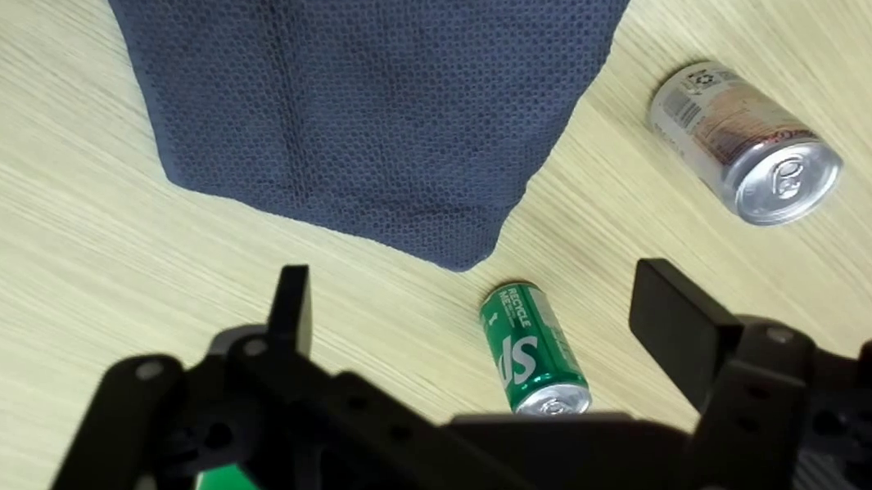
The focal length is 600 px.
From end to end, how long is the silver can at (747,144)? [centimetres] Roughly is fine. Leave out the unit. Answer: 11
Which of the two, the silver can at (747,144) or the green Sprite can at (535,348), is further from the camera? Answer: green Sprite can
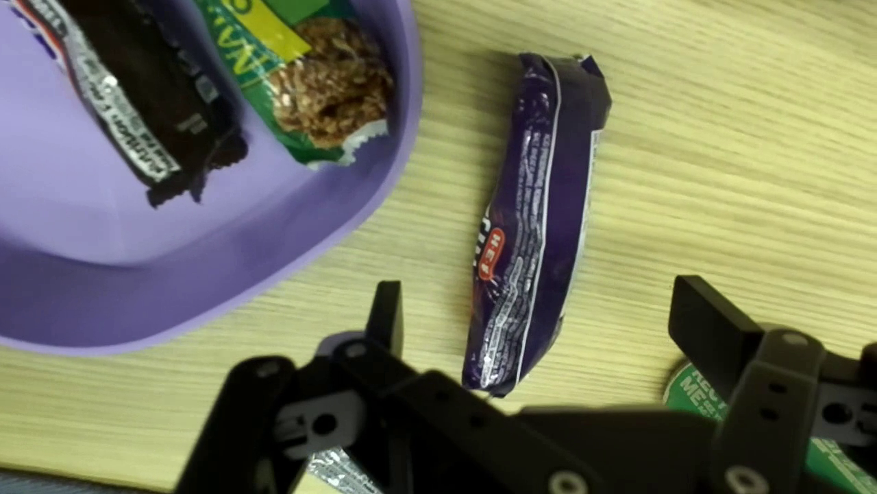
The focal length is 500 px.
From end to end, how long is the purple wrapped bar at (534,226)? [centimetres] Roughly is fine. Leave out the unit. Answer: 13
